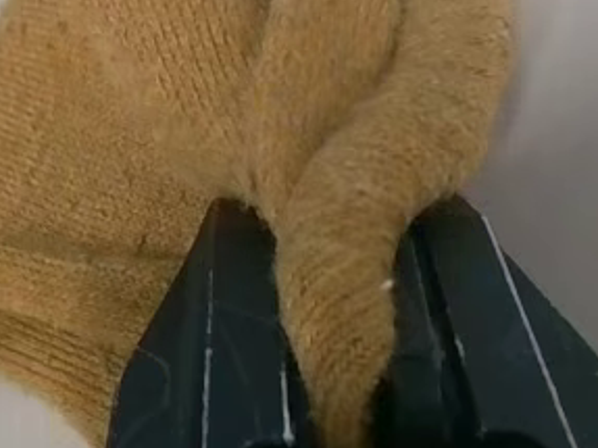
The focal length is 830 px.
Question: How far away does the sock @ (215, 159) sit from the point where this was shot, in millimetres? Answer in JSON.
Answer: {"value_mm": 91}

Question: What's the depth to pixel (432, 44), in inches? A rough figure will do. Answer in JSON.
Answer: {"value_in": 3}

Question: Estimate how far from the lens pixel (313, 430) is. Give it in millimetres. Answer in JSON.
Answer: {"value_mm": 62}

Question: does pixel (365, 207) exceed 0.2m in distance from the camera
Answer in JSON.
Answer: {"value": false}

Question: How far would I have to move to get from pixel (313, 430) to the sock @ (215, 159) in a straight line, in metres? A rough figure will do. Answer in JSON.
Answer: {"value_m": 0.04}

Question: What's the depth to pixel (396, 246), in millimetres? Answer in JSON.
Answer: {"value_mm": 70}

